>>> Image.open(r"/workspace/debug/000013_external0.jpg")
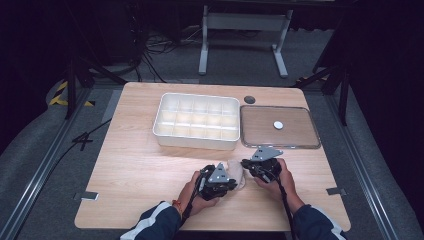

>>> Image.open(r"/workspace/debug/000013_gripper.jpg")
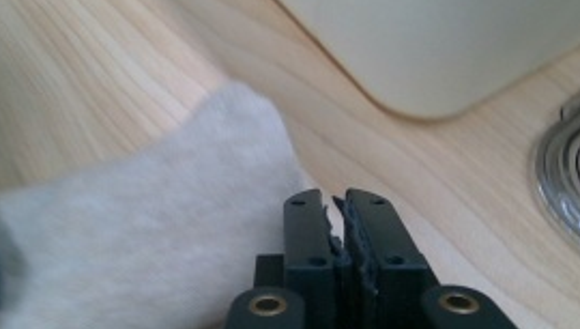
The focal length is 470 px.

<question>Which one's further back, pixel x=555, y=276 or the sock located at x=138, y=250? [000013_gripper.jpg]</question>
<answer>pixel x=555, y=276</answer>
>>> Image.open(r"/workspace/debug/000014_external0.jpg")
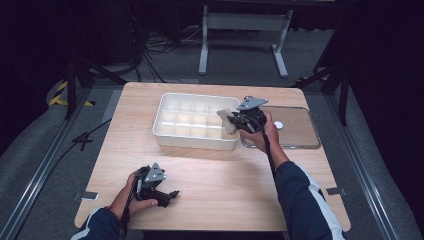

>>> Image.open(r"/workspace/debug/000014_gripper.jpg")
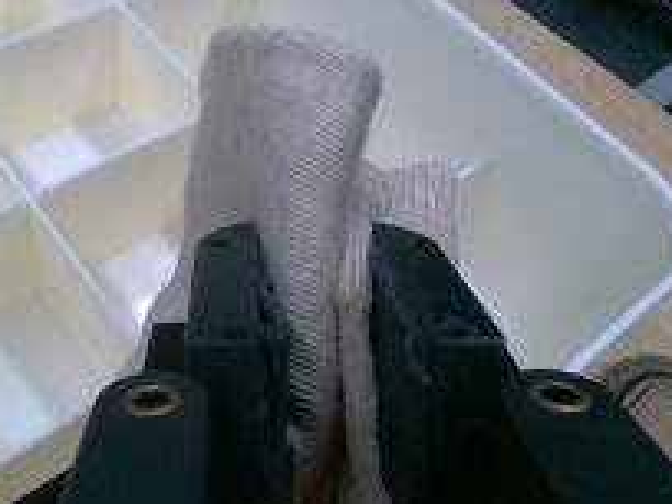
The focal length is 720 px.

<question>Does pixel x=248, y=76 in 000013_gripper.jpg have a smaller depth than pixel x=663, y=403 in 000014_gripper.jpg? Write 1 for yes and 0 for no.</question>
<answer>1</answer>
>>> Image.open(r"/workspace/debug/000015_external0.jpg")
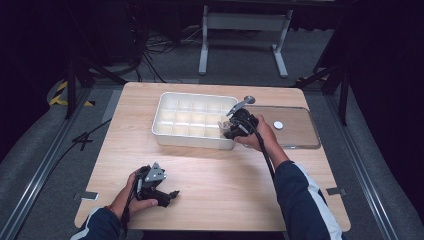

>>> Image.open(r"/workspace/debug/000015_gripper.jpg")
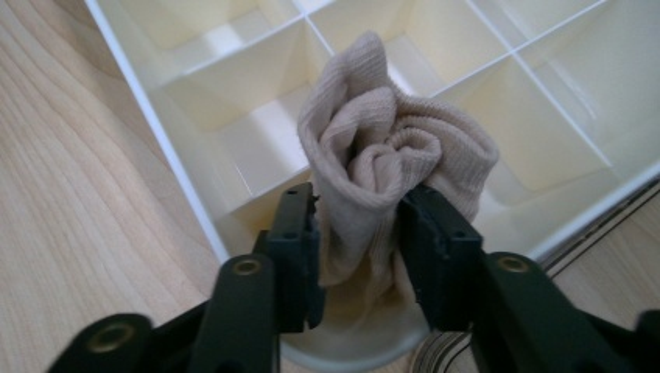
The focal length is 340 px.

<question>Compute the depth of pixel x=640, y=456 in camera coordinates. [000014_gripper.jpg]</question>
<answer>6.4 centimeters</answer>
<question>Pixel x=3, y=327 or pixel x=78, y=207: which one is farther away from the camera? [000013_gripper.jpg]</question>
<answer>pixel x=78, y=207</answer>
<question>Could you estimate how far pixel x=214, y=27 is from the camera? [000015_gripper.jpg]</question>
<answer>18.8 centimeters</answer>
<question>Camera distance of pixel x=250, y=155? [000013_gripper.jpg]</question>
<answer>9.8 centimeters</answer>
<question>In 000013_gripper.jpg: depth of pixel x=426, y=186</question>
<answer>15.3 centimeters</answer>
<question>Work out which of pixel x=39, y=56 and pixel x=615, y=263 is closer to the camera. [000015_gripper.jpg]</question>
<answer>pixel x=615, y=263</answer>
